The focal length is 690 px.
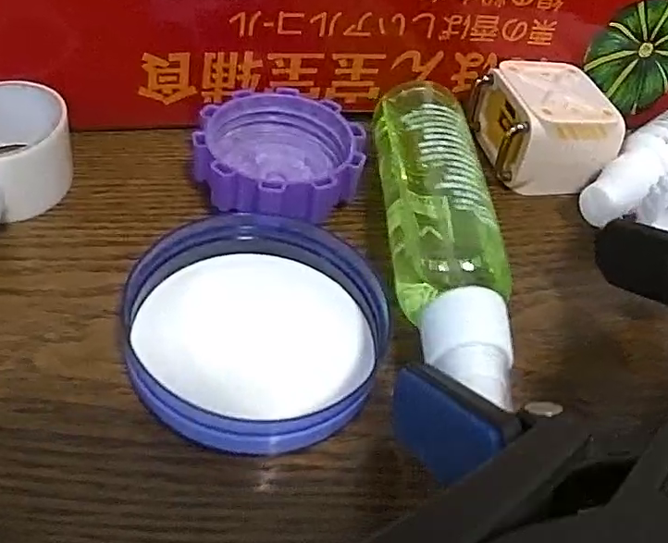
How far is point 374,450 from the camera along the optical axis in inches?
6.67

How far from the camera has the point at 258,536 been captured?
14.9 centimetres

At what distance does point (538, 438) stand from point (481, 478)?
17 mm

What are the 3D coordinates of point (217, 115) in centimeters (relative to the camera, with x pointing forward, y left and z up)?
(21.8, 3.7, 5.1)

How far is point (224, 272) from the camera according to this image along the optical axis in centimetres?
19.6

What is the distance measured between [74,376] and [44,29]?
114mm

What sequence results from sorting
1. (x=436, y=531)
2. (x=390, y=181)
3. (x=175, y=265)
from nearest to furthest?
(x=436, y=531)
(x=175, y=265)
(x=390, y=181)

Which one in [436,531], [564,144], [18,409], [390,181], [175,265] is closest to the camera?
[436,531]

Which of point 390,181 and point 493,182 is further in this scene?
point 493,182

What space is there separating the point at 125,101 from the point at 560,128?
0.153 m

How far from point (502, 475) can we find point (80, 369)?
0.396ft

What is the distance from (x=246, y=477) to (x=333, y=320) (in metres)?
0.051

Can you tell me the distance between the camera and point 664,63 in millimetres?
269

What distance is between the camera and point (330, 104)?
0.231m

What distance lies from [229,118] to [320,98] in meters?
0.042

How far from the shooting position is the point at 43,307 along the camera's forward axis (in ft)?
0.595

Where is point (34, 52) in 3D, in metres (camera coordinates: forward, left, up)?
(0.205, 0.097, 0.073)

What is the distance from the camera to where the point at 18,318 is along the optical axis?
0.177m

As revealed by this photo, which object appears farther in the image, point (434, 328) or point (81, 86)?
point (81, 86)

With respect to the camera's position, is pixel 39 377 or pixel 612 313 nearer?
pixel 39 377

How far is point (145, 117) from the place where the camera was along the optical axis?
23.5cm

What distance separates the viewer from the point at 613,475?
0.093 metres

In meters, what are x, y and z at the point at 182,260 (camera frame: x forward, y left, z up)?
(0.192, 0.043, 0.003)
